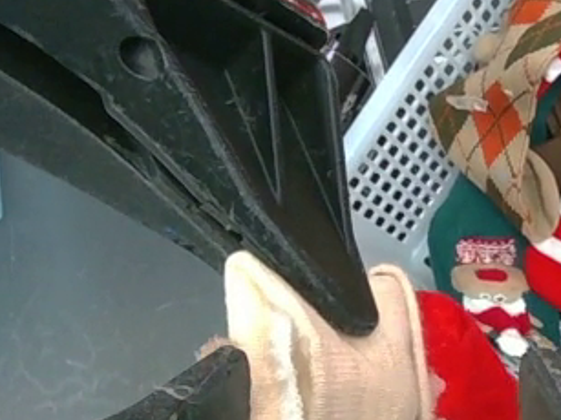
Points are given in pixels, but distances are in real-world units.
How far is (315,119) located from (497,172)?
0.902 ft

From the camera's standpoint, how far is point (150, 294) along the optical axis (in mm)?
653

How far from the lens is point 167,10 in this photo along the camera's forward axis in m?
0.188

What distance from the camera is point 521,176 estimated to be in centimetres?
45.4

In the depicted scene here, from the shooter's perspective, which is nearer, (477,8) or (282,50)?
(282,50)

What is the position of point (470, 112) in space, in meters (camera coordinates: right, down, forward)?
(0.114, -0.059, 0.468)

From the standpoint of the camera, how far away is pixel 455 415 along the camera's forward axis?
23.2 cm

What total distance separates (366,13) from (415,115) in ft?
0.485

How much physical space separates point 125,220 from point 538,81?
1.250 feet

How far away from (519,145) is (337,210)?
0.281m

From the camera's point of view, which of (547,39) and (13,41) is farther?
(547,39)

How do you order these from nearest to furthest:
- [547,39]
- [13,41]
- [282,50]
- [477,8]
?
[13,41]
[282,50]
[547,39]
[477,8]

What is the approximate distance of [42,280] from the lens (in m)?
0.707

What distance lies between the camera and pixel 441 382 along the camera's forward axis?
0.727 feet

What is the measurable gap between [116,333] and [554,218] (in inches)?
14.27

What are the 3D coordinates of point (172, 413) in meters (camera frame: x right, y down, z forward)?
(-0.014, 0.027, 0.106)

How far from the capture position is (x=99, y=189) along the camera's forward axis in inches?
7.46

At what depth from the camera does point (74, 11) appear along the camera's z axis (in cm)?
16.6

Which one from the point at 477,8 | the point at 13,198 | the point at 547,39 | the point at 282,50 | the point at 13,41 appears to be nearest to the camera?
the point at 13,41

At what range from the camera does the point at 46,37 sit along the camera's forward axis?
0.169 m

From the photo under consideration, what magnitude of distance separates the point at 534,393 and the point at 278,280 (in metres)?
0.076

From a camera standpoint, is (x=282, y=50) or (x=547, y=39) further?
(x=547, y=39)

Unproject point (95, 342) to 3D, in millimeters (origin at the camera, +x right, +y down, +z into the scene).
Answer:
(-144, 107, 665)
